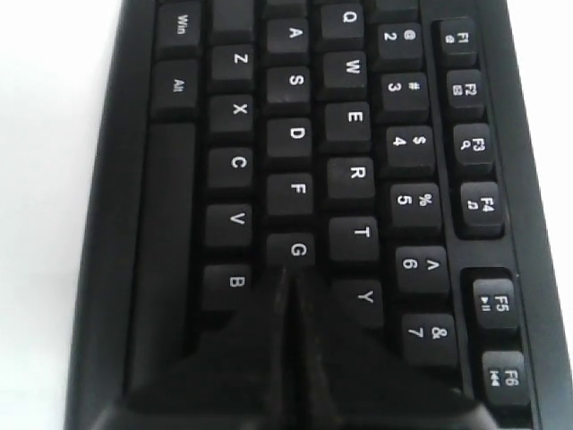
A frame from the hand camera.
distance the surface at (314, 249) to the surface at (272, 221) (inches): 0.6
direct distance the surface at (370, 132)–the surface at (310, 26) (inches): 1.8
camera range to the surface at (370, 132) (inches): 5.5
depth at the surface at (272, 221) (inches): 5.3
the surface at (380, 116) camera range (inches): 5.6
